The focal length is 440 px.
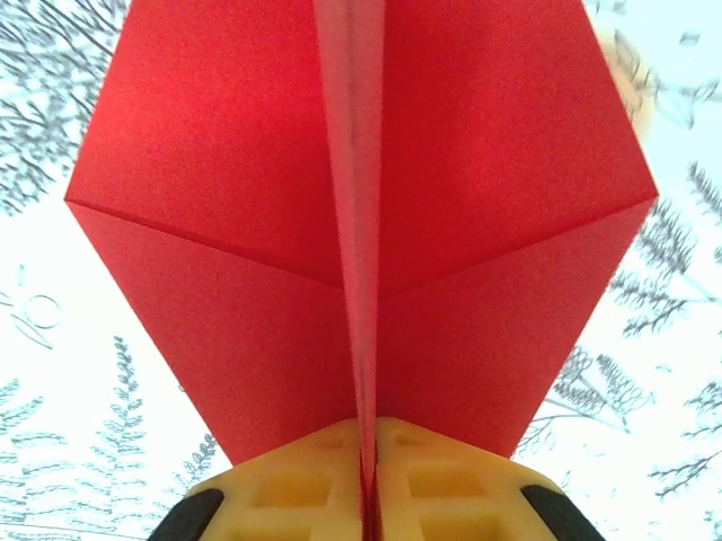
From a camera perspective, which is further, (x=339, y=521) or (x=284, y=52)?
(x=284, y=52)

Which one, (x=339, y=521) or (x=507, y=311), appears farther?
(x=507, y=311)

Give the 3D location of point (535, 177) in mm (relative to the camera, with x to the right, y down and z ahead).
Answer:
(35, -19, 89)

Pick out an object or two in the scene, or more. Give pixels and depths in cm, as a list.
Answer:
- red paper plane (474, 214): 8.8 cm

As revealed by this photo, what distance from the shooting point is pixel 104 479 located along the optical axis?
0.10 meters

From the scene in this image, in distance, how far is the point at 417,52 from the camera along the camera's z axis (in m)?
0.08

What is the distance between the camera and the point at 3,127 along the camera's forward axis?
8.6cm

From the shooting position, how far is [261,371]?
0.297 ft

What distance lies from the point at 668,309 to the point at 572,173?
0.05m

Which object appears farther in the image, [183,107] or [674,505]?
[674,505]

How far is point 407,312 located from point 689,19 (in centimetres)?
9.0

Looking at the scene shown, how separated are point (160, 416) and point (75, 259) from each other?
0.04 metres

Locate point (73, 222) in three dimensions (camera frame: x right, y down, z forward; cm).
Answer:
(-6.0, -1.0, 9.0)

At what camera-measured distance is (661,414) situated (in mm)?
113

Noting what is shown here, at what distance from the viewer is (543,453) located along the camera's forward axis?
11.1cm

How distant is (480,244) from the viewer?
0.09 meters

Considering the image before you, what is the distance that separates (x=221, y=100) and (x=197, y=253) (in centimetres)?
2.8

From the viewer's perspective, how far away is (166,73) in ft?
0.26
